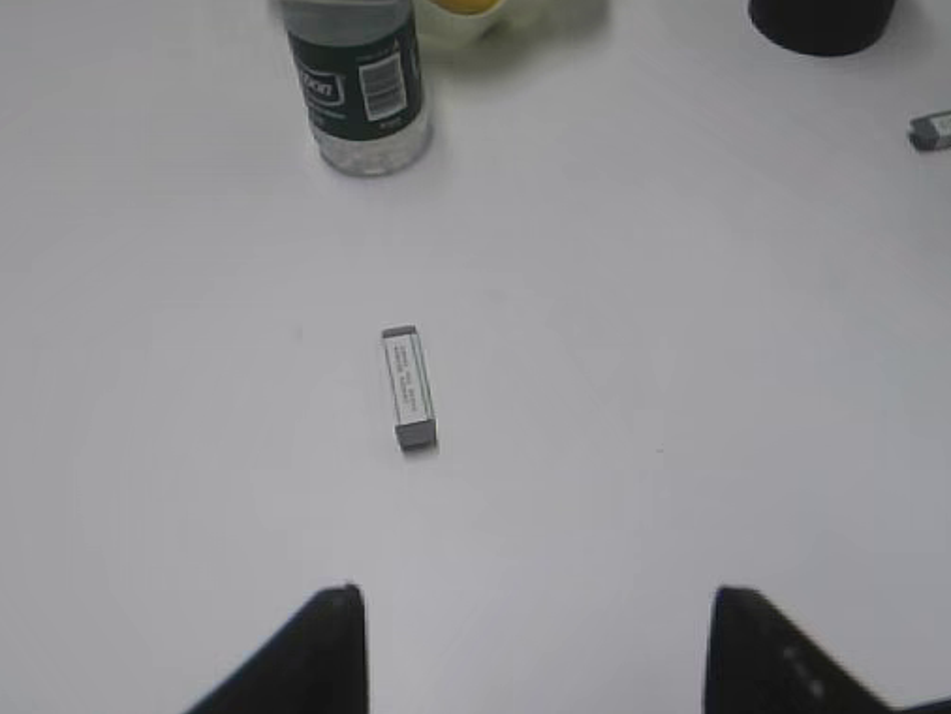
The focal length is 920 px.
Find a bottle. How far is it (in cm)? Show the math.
Location: (352, 36)
Opposite edges: (300, 85), (419, 68)
Span in the image = √((419 − 300)² + (85 − 68)²) = 120 px
True span ≈ 5.4 cm
Depth = focal length × true span / span in the image = 920 × 5.4 / 120 = 41.4 cm
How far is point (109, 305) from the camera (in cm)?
40.5
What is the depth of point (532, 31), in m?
0.51
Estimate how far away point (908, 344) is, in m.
0.39
